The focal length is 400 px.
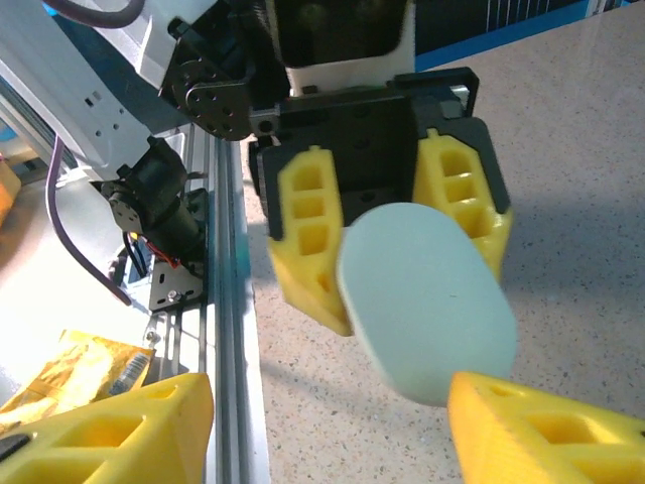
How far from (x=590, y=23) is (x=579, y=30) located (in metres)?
0.025

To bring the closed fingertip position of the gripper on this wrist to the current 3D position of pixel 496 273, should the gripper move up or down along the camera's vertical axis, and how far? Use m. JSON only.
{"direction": "up", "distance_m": 0.026}

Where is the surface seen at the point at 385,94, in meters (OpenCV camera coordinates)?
(0.024, -0.060, 0.155)

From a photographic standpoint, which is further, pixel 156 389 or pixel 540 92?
pixel 540 92

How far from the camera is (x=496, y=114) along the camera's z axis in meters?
0.545

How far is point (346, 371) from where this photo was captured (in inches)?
14.22

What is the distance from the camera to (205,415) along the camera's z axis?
3.50 inches

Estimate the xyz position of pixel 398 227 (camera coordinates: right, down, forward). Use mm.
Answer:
(22, -6, 117)

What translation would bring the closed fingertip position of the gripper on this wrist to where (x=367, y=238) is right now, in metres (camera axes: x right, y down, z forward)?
(0.011, -0.037, 0.023)

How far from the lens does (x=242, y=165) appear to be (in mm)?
610

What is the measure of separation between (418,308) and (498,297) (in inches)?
0.87

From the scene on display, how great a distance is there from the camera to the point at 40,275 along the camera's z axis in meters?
0.557

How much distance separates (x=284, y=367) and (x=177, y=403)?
316mm

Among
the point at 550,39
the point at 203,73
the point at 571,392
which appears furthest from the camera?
the point at 550,39

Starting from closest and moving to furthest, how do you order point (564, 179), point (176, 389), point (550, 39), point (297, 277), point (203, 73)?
point (176, 389) < point (297, 277) < point (203, 73) < point (564, 179) < point (550, 39)

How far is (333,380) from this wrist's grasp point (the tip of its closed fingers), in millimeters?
280

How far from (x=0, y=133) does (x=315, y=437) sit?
2.610ft

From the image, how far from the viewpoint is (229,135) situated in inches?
11.11

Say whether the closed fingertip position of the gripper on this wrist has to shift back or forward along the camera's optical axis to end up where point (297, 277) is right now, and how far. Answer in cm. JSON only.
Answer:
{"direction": "forward", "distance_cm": 3.1}

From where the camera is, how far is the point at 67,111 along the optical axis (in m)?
0.328

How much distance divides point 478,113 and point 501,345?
0.530 metres

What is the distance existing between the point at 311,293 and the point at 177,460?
60 mm

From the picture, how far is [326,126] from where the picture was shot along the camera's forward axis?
15.8 cm

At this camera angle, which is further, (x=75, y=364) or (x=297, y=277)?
(x=75, y=364)

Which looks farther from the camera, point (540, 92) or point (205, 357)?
point (540, 92)

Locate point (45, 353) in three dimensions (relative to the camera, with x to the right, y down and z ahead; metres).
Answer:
(-0.328, 0.126, 0.460)

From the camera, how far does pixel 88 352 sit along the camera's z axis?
0.418 m
